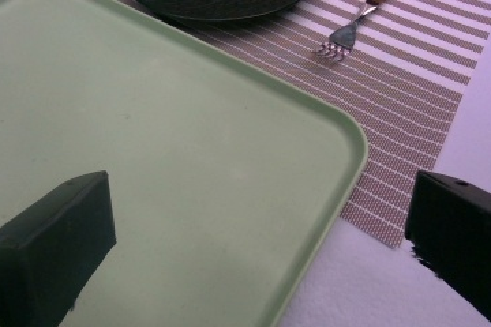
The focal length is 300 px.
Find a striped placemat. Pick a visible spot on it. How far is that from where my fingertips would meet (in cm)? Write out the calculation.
Where the fingertips would meet: at (254, 180), depth ≈ 11.2 cm
Striped placemat: at (397, 85), depth ≈ 24.5 cm
Forward = object depth - fingertip depth = 24.5 - 11.2 = 13.3 cm
Right of the fingertips ≈ 12.9 cm
Down from the fingertips ≈ -7.1 cm
Total distance = √(forward² + right² + down²) = √(13.3² + 12.9² + (-7.1)²) = 19.8 cm
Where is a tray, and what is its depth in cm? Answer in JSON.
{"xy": [87, 91], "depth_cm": 24.3}
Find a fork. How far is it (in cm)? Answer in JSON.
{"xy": [334, 49], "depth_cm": 26.4}
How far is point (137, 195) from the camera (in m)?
0.200
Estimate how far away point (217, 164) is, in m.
0.209
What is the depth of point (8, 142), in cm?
22.1
